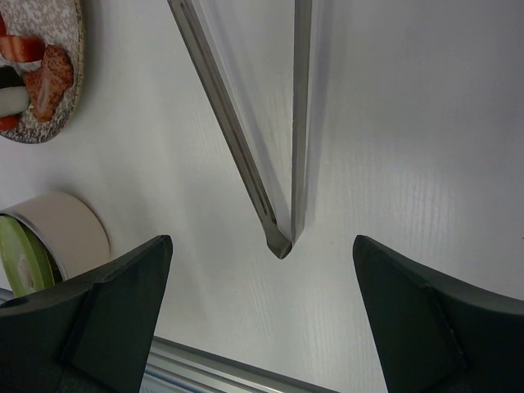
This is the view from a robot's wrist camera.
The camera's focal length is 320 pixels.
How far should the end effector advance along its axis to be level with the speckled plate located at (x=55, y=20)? 0.200 metres ahead.
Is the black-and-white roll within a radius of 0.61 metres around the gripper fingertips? Yes
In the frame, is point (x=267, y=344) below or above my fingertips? In the frame, point (x=267, y=344) is below the fingertips.
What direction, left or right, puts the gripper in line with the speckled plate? It's left for the speckled plate.
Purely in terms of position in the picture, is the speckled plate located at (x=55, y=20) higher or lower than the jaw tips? The speckled plate located at (x=55, y=20) is higher in the picture.
